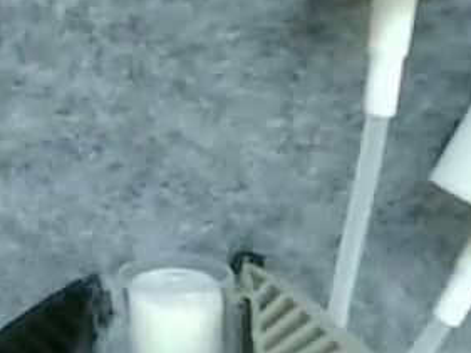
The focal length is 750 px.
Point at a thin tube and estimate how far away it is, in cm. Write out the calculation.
Position in the image: (374, 131)
Edge pixels: (337, 322), (378, 117)
Span in pixels = √((378 − 337)² + (322 − 117)²) = 209 px
Actual span ≈ 3.2 cm
Distance = focal length × actual span ÷ span in pixels = 750 × 3.2 ÷ 209 = 11.5 cm
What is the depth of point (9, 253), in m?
0.12
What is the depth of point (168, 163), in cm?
11.0
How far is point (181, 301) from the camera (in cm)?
11.5
